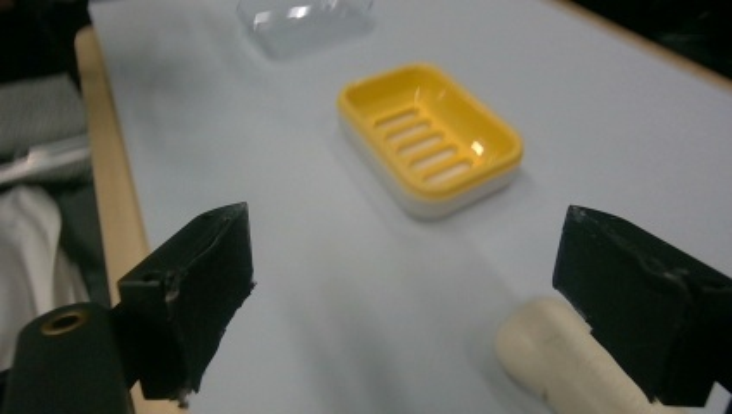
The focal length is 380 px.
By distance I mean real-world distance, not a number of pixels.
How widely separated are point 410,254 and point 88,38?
439 mm

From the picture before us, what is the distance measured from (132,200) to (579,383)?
29.6 cm

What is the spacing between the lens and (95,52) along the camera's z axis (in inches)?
15.71

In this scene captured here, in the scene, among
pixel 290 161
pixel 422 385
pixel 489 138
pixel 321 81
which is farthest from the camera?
pixel 321 81

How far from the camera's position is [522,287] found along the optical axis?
0.228 meters

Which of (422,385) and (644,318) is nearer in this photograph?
(644,318)

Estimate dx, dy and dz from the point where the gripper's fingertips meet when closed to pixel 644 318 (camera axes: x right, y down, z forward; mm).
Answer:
(40, 13, -48)

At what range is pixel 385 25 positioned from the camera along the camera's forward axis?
432 mm

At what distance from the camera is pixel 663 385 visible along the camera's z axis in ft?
0.205

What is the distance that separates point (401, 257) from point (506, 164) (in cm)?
9.2

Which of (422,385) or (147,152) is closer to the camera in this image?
(422,385)

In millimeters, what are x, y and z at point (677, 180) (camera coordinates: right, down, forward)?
(237, -20, 283)

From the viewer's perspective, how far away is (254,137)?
0.313 m

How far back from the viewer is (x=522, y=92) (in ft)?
1.154

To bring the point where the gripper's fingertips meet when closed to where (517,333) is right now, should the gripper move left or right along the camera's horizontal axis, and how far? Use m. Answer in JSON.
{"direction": "right", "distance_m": 0.067}

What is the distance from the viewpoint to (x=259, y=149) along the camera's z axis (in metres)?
0.304

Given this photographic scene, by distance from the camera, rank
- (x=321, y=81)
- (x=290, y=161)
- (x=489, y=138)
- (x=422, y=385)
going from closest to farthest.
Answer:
(x=422, y=385) < (x=489, y=138) < (x=290, y=161) < (x=321, y=81)

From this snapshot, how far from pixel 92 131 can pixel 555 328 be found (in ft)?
1.228

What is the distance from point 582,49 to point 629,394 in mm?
367

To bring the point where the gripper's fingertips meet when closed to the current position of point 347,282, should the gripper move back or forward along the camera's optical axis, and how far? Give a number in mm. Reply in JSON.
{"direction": "forward", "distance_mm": 118}

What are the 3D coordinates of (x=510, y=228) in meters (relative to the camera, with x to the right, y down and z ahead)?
(0.099, 0.015, 0.255)

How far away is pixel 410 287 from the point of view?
9.00 inches

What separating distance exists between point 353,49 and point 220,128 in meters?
0.170

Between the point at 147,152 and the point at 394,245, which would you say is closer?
the point at 394,245

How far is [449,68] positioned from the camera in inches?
14.83

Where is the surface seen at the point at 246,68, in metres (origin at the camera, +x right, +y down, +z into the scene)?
(-0.120, -0.139, 0.376)

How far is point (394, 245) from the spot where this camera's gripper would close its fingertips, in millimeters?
137
